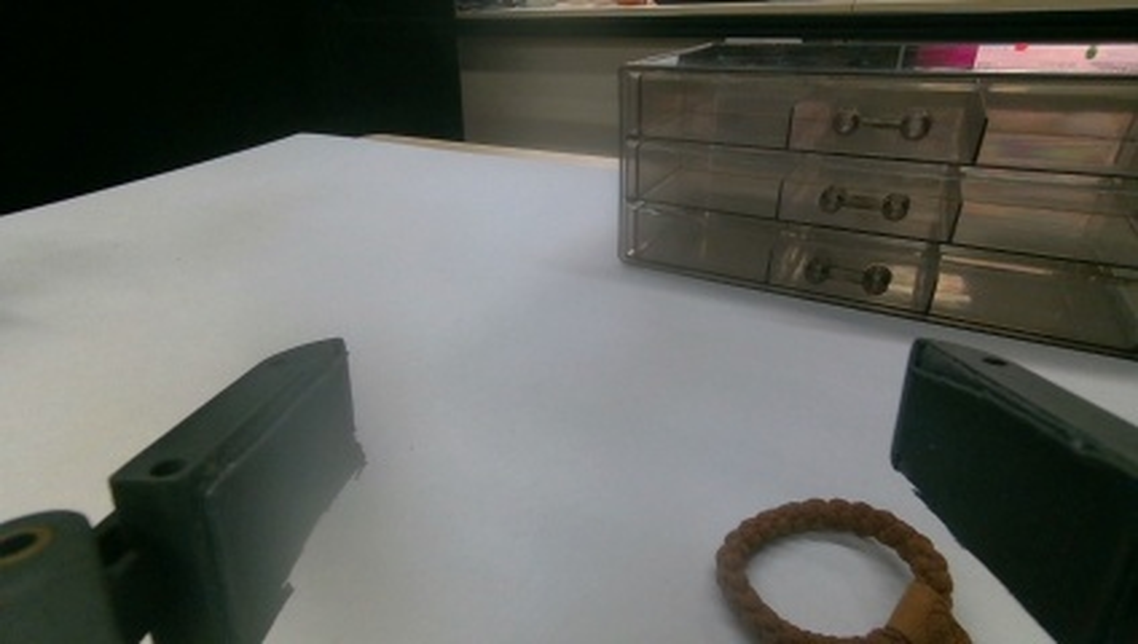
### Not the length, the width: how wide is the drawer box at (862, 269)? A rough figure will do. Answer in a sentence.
The drawer box at (862, 269) is roughly 0.03 meters across.

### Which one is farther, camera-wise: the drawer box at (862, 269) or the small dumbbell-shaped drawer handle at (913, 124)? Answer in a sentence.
Measured from the camera, the farther of the drawer box at (862, 269) and the small dumbbell-shaped drawer handle at (913, 124) is the drawer box.

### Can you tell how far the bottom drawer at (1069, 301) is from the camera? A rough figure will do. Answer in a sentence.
Looking through the camera, the bottom drawer at (1069, 301) is about 0.23 meters away.

